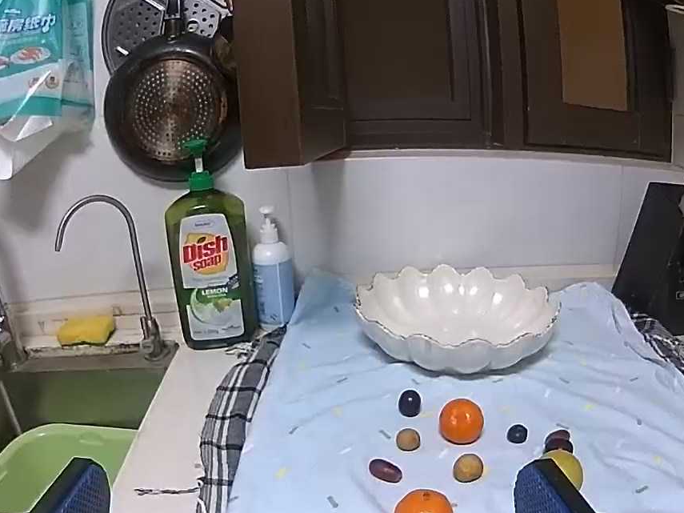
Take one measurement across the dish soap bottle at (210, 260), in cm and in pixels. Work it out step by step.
True span: about 29.4 cm
Endpoints: (194, 141), (222, 346)
Apparent span = sqrt((222 - 194)^2 + (346 - 141)^2) = 207 px
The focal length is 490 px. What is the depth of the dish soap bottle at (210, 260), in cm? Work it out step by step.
Distance from the camera = focal length * true span / apparent span = 490 * 29.4 / 207 = 69.6 cm
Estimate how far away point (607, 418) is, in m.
0.466
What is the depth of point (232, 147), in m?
0.701
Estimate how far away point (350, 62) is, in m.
0.793
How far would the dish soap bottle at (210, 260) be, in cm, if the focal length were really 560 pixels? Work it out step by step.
Distance from the camera = focal length * true span / apparent span = 560 * 29.4 / 207 = 79.5 cm
